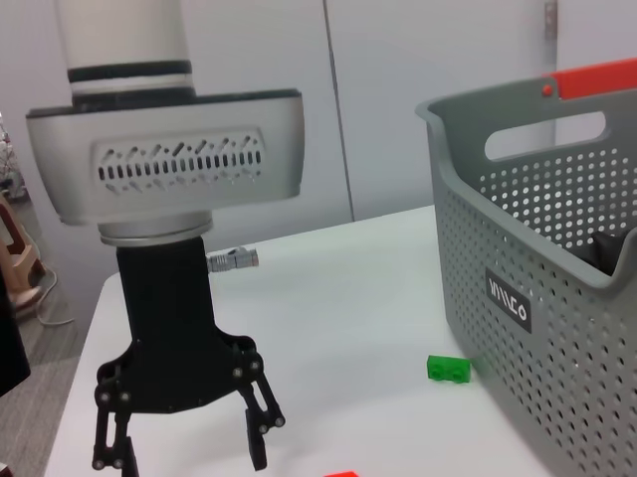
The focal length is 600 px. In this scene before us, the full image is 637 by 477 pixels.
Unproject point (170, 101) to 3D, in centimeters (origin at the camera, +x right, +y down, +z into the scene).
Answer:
(-7.0, -6.4, 27.7)

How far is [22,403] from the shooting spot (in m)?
1.764

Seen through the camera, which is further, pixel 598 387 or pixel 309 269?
pixel 309 269

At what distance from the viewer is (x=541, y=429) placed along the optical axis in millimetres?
358

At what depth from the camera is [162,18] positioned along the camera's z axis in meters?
0.278

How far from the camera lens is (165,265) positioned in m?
0.304

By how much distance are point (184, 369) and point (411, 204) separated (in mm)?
518

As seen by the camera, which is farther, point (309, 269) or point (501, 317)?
point (309, 269)

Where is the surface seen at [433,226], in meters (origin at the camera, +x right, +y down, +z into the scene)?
(0.130, -0.019, 0.717)

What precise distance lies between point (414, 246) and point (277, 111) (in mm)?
407

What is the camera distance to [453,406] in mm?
431

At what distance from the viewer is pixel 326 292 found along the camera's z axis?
1.991ft

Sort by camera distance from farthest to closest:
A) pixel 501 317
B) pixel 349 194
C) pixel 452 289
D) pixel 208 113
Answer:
pixel 349 194 → pixel 452 289 → pixel 501 317 → pixel 208 113

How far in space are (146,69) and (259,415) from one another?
8.31 inches

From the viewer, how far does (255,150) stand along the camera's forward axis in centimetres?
29.1

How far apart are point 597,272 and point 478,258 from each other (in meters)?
0.126

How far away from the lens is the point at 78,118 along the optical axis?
0.263m
